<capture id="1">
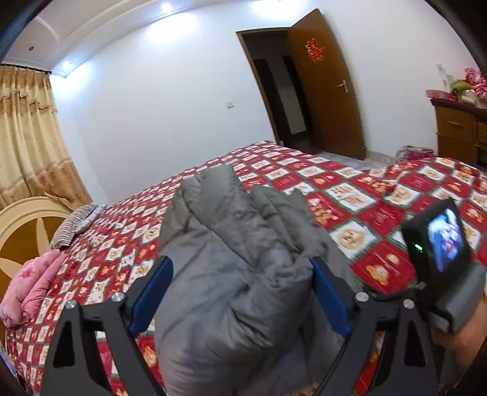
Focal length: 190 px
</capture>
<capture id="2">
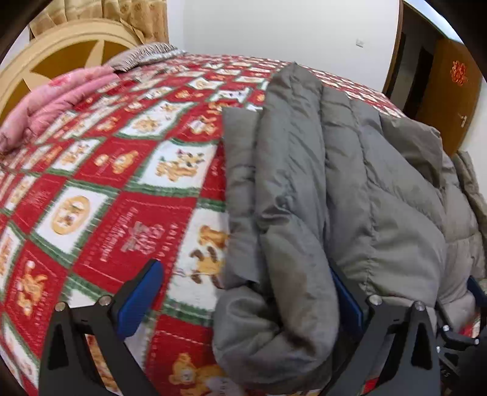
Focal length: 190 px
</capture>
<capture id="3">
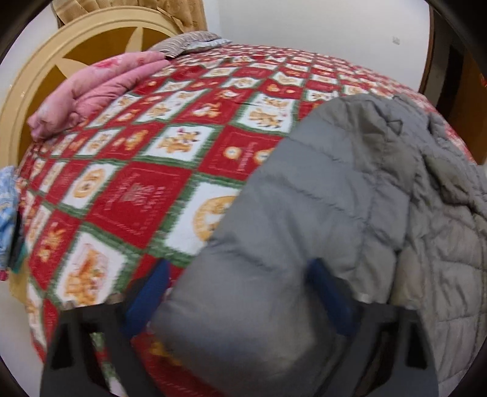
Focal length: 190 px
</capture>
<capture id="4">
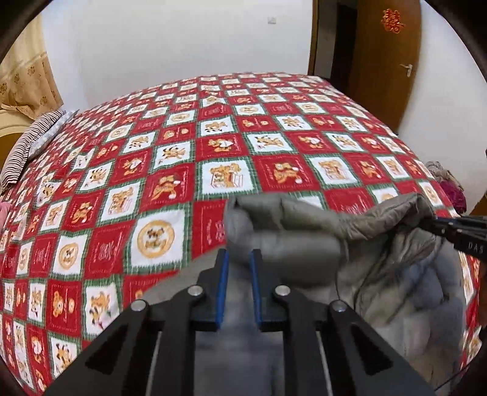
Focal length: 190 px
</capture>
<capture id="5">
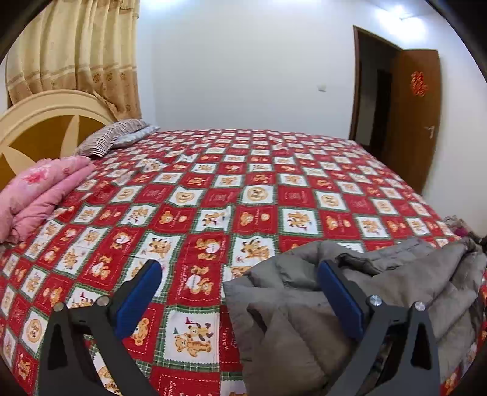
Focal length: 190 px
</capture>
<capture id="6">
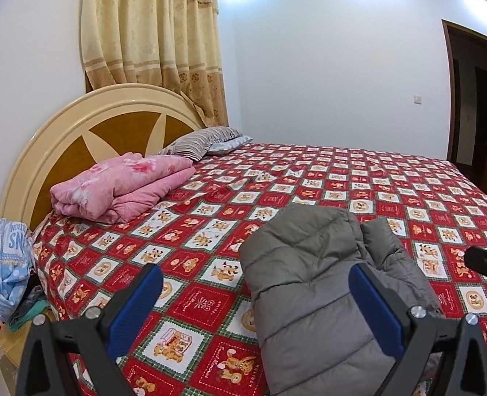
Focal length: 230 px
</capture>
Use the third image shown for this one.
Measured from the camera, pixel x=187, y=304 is 0.10 metres away.
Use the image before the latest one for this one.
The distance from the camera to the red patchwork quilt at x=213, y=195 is 0.48 metres.
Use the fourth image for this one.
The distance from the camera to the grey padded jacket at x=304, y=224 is 0.15 metres.
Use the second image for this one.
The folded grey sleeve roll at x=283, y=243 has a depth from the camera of 0.09 metres.
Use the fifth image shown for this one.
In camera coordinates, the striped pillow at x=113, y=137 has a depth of 0.94 metres.
